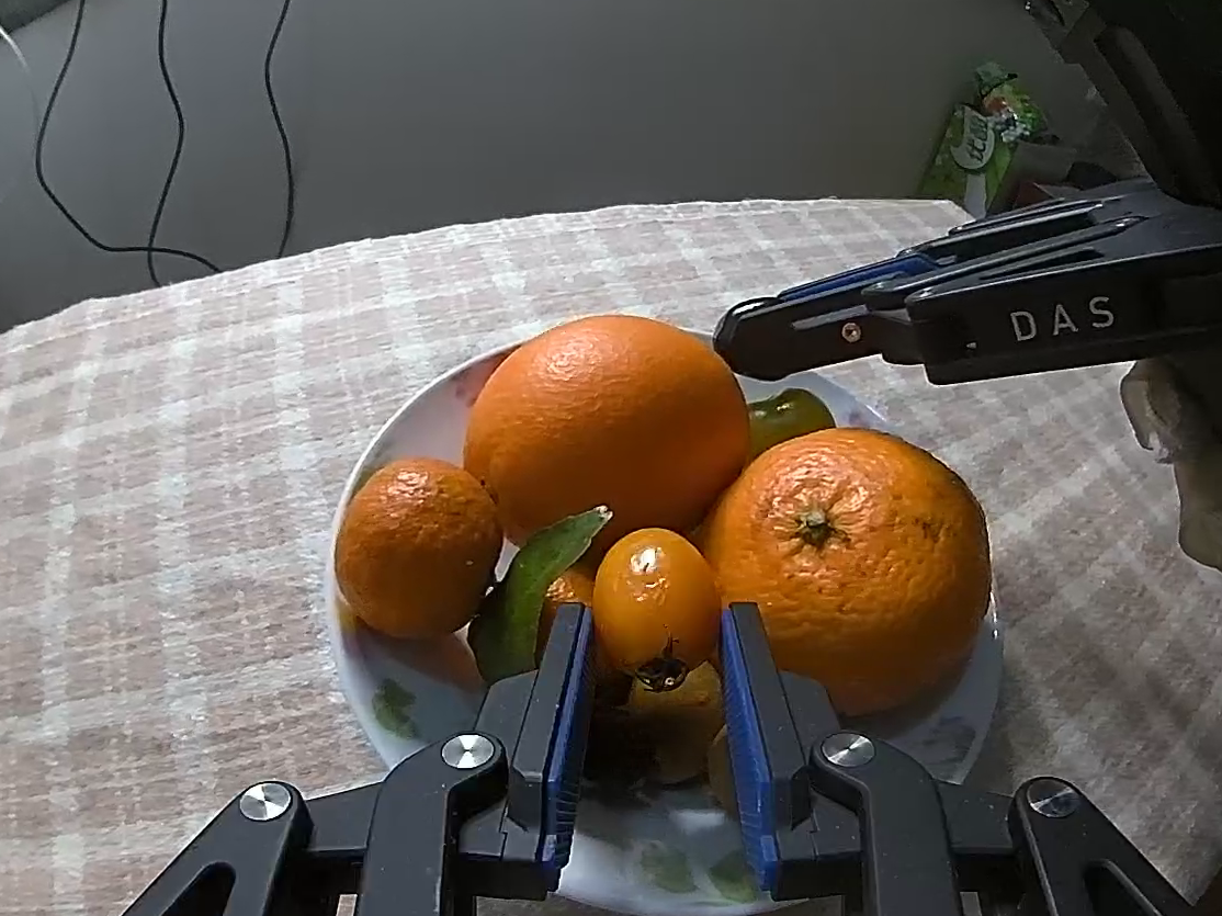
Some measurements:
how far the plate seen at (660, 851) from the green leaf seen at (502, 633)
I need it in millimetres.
About 57mm, straight-line.
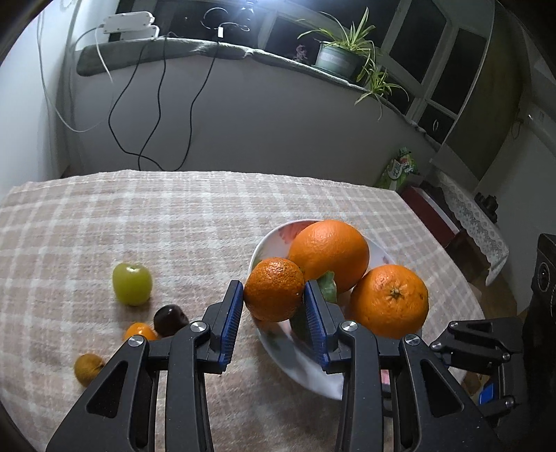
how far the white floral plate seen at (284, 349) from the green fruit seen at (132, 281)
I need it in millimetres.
About 115mm, straight-line.
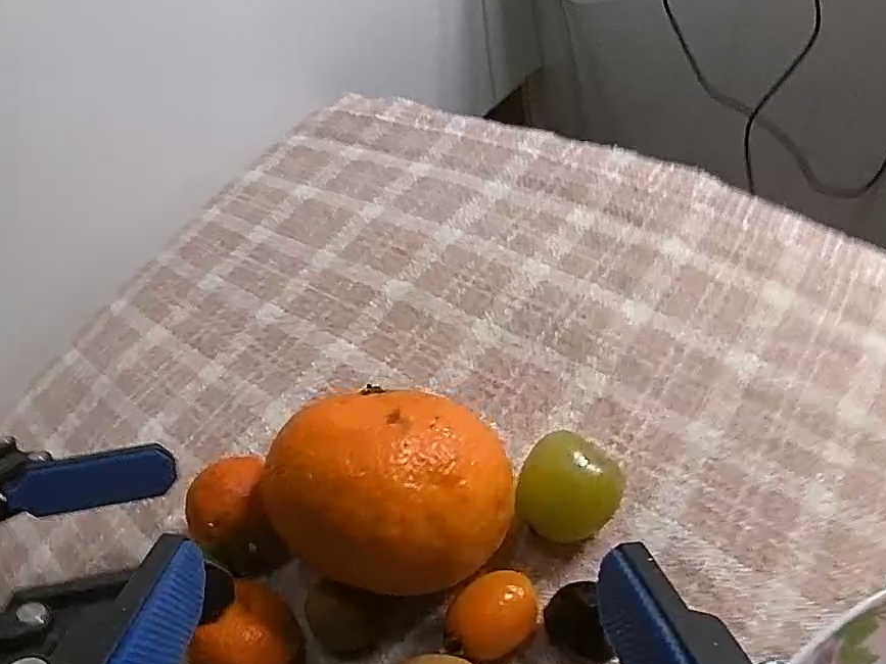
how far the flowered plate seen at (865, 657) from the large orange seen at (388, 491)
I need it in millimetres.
About 139mm, straight-line.
